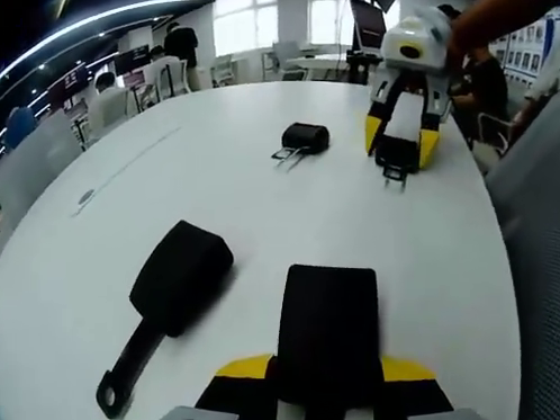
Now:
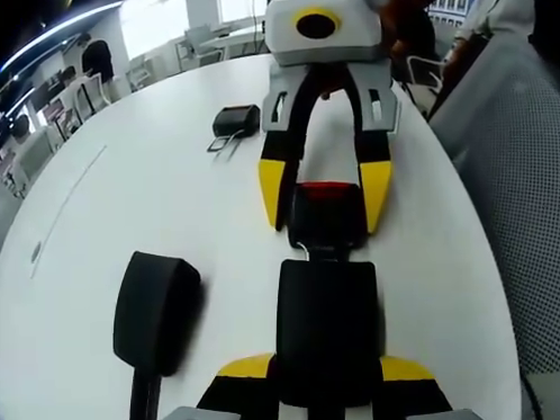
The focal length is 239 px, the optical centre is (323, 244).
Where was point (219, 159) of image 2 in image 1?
[281, 167]
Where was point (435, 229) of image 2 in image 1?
[466, 275]
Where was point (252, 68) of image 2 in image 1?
[330, 92]
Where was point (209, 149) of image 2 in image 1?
[274, 155]
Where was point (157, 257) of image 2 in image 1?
[200, 230]
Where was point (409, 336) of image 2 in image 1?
hidden
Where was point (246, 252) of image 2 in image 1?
[283, 252]
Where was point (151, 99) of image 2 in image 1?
[228, 99]
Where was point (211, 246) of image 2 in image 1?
[253, 238]
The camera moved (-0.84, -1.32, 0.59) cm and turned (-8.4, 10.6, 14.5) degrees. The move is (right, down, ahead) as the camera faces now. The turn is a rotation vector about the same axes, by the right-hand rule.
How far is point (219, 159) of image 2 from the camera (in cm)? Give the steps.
Same point in image 1: (281, 167)
Lens distortion: too large to triangulate
Depth ≈ 22.0 cm
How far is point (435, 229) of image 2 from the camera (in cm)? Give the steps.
Same point in image 1: (466, 275)
Lens distortion: too large to triangulate
Depth ≈ 16.9 cm
